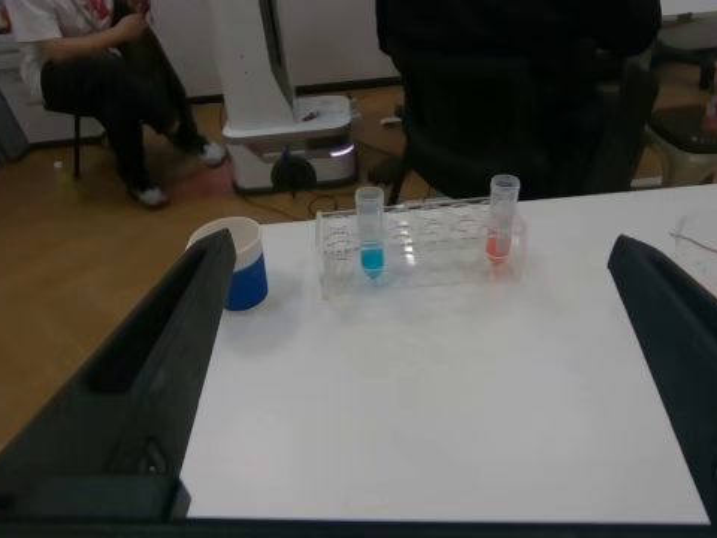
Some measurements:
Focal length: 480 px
Input: is the spot at column 705, row 88 nearer to camera compared to the blue tube at column 369, row 232
Format: JSON
Output: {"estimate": false}
Input: Please compute the straight-line distance between the spot at column 0, row 383 and the blue tube at column 369, row 232. Answer in metres. No need to be exact. Format: JSON
Output: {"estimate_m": 1.5}
Input: Need depth of the spot at column 33, row 265 from the camera. Answer in metres. No need to be exact. Format: JSON
Output: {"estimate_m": 2.0}
Input: What depth would a depth sensor at the camera report for the spot at column 653, row 126, in metres? No need to be exact. Format: JSON
Output: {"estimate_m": 1.4}
Input: Okay, how far behind the spot at column 504, row 106 does the spot at column 3, row 334 sit, in metres? No need to be exact. Format: JSON
Output: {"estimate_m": 0.6}
Input: What is the depth value of the spot at column 623, row 189, in metres? No need to be exact. Format: JSON
Output: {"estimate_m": 1.3}
Input: Depth estimate for the spot at column 0, row 383, please. Answer in metres. No need to be exact. Format: JSON
Output: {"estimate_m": 1.5}
